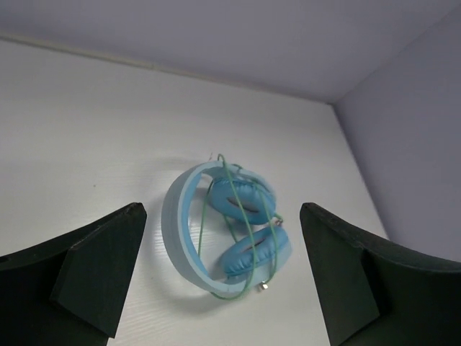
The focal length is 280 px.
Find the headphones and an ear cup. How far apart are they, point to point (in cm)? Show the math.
Headphones: at (239, 192), depth ≈ 42.1 cm
Ear cup: at (238, 259), depth ≈ 38.6 cm
Offset across the image ≈ 8.9 cm
Depth offset = 42.1 - 38.6 = 3.5 cm
Distance = √(offset across the image² + depth offset²) = √(8.9² + 3.5²) = 9.6 cm
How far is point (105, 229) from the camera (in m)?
0.105
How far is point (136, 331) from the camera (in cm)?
34.7
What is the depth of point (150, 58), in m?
0.543
